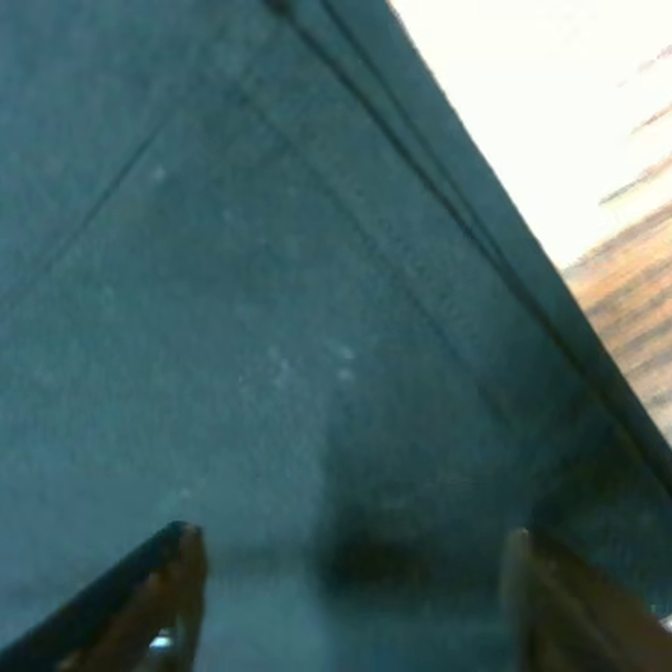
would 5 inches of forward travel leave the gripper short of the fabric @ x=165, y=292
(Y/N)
N
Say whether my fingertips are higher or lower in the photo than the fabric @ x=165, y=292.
The fingertips are lower in the photo.
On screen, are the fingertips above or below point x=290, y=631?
In the image, the fingertips are above point x=290, y=631.
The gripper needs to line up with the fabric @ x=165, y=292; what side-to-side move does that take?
Approximately 1.9 inches to the left.
